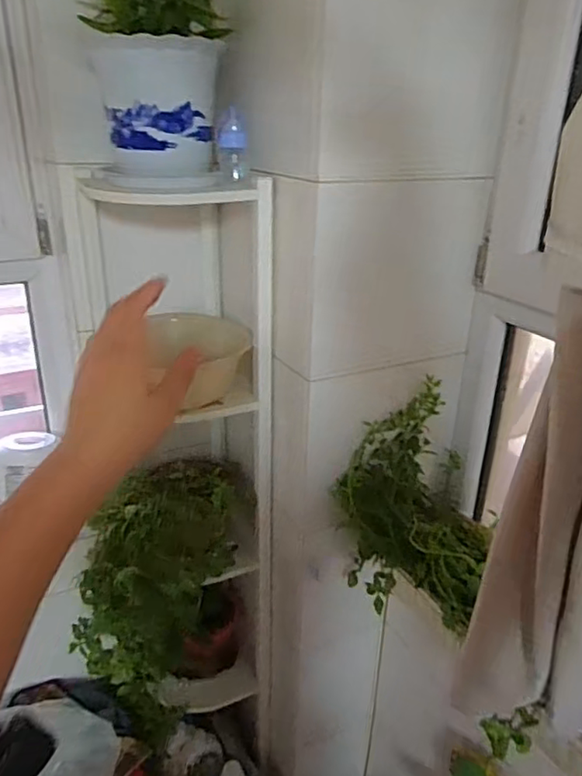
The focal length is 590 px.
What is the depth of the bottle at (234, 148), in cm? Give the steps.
Opposite edges: (230, 106), (233, 181)
True span ~ 11.5 cm
Apparent span = sqrt((233 - 230)**2 + (181 - 106)**2) = 75 px
Depth = focal length * true span / apparent span = 590 * 11.5 / 75 = 90.5 cm
